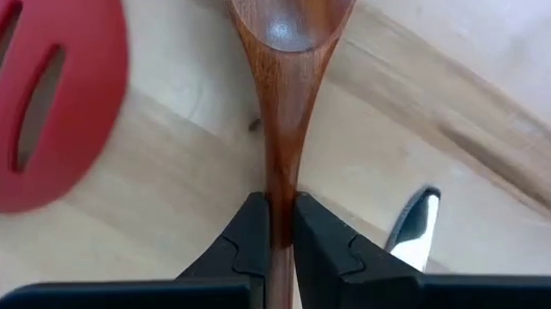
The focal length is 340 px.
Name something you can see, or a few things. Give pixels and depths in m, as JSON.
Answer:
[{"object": "red slotted spatula", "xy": [11, 103], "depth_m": 0.082}, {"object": "brown wooden spoon", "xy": [284, 82], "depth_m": 0.091}]

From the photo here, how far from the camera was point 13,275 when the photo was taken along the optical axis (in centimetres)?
10.8

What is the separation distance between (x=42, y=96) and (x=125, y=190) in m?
0.04

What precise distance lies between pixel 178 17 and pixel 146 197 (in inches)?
2.23

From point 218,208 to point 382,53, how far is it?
7.2 cm

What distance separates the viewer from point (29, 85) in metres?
0.08

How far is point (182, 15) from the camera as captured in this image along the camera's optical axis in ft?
0.32

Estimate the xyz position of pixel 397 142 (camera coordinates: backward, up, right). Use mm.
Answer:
(-113, 4, 40)

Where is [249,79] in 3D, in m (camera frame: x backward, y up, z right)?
(-0.104, 0.023, -0.008)

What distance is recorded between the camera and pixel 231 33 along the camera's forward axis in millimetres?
100

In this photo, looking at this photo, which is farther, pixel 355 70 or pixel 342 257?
pixel 355 70

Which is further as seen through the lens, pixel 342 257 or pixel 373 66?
pixel 373 66

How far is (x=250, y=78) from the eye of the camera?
10.4cm

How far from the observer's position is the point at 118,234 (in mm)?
109

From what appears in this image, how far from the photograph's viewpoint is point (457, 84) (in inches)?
4.39

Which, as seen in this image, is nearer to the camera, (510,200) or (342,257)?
(342,257)

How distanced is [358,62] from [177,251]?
3.35 inches

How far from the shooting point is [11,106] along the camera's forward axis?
0.08 meters
